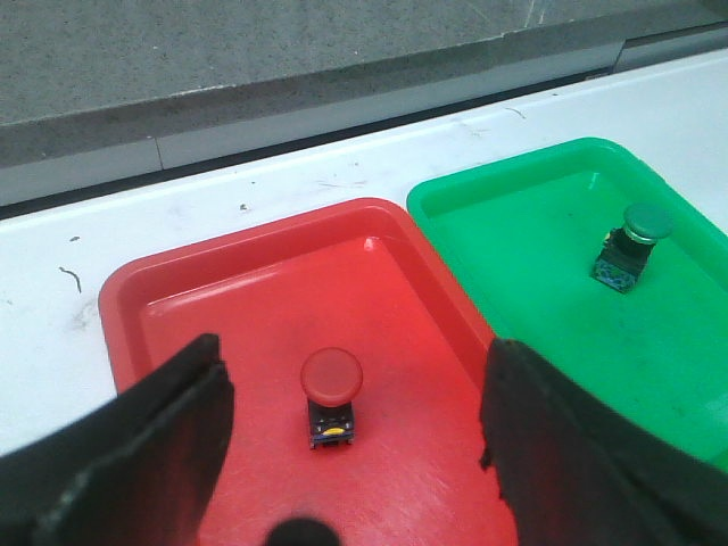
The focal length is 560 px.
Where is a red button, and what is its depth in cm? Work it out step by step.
Pixel: (332, 375)
Endpoints: (304, 391), (359, 363)
Size in pixels = √((359 − 304)² + (391 − 363)²) = 62 px
Real size ≈ 3.7 cm
Distance from the camera = focal length × real size ÷ size in pixels = 560 × 3.7 ÷ 62 = 33.4 cm
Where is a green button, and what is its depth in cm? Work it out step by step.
Pixel: (648, 221)
Endpoints: (626, 222), (672, 222)
Size in pixels = 672 − 626 = 46 px
Real size ≈ 4.1 cm
Distance from the camera = focal length × real size ÷ size in pixels = 560 × 4.1 ÷ 46 = 49.9 cm
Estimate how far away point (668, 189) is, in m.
0.56
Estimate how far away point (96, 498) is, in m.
0.07
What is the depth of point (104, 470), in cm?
6.7
